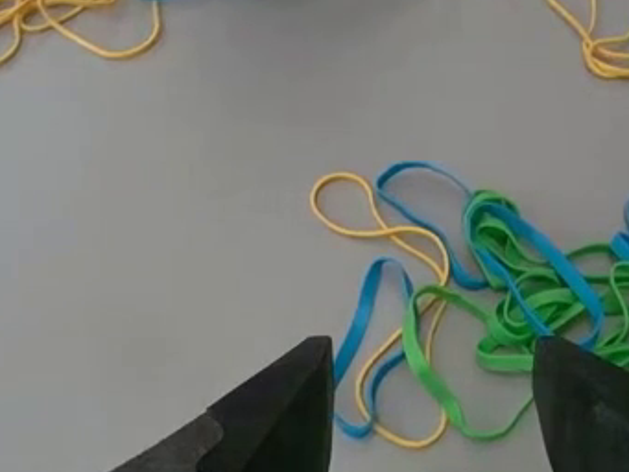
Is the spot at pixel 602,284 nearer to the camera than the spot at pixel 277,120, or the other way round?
Checking the spot at pixel 277,120 against the spot at pixel 602,284, the one with less depth is the spot at pixel 602,284.

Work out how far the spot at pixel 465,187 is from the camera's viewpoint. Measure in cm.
The spot at pixel 465,187 is at a depth of 27.6 centimeters.

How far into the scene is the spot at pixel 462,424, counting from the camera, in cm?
The estimated depth of the spot at pixel 462,424 from the camera is 21.5 centimeters.

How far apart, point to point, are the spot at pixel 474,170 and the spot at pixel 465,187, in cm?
The spot at pixel 474,170 and the spot at pixel 465,187 sit about 1.2 centimeters from each other.

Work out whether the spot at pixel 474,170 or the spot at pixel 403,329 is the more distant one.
From the camera's viewpoint, the farther of the spot at pixel 474,170 and the spot at pixel 403,329 is the spot at pixel 474,170.

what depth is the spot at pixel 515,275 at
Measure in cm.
Along the camera's viewing axis, the spot at pixel 515,275 is 24.2 centimeters out.

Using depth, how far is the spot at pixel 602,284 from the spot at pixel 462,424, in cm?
The distance of the spot at pixel 602,284 from the spot at pixel 462,424 is about 8.6 centimeters.

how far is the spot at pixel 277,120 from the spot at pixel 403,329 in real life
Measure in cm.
Measured point to point, the spot at pixel 403,329 and the spot at pixel 277,120 are 13.4 centimeters apart.

